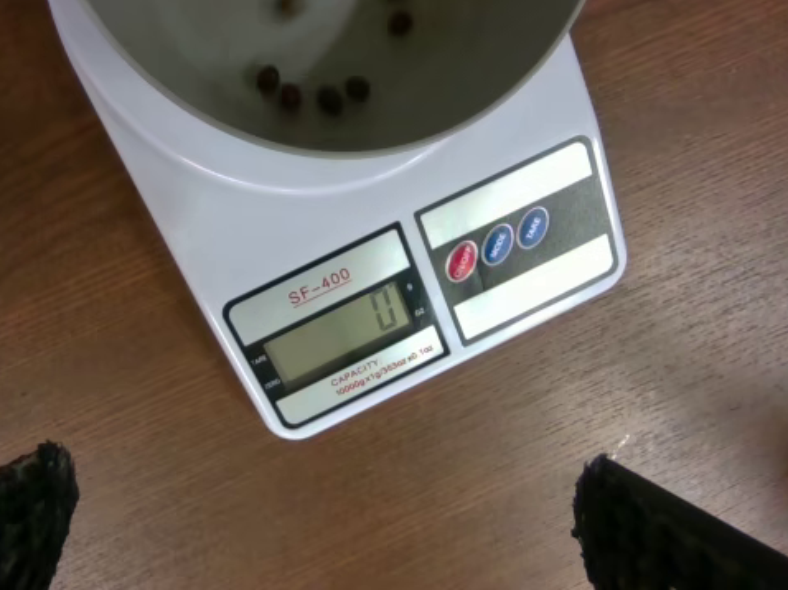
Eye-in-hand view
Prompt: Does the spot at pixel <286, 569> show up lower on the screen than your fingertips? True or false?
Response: True

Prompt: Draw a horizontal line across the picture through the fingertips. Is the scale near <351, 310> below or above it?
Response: Above

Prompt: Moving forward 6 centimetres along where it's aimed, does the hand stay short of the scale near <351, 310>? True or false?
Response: True

